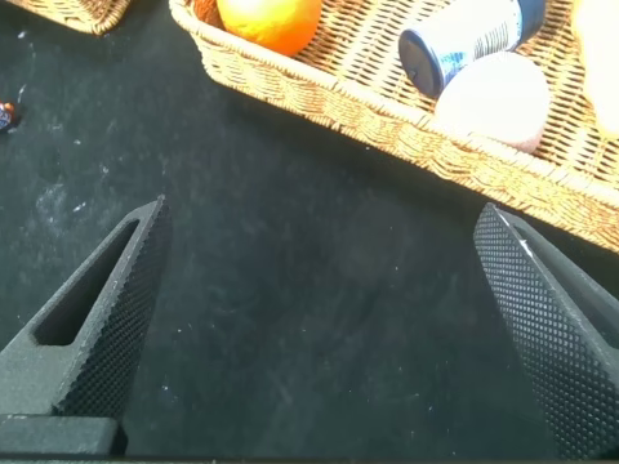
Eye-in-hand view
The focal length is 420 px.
Q1. How far is the spot at pixel (570, 201) located from the spot at pixel (319, 155), in inches? A rough figure will do.
A1. 6

Q2. The spot at pixel (569, 315) nearer to the lens than the spot at pixel (248, 191)? Yes or no?
A2. yes

Q3. What's the range from the camera to the spot at pixel (502, 170), in inches? A rough figure will do.
A3. 10

Q4. Given the spot at pixel (570, 201) and the spot at pixel (319, 155), return the one farther from the camera.
A4. spot at pixel (319, 155)

Q5. depth from camera for the spot at pixel (115, 178)
[inches] A rough figure will do.
A5. 13

